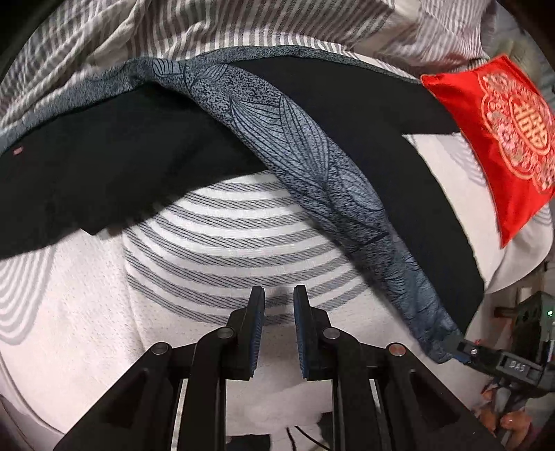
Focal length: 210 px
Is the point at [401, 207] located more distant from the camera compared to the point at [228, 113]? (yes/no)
yes
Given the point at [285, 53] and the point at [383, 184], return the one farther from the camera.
the point at [285, 53]
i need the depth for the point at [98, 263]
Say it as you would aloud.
one hundred forty-six millimetres
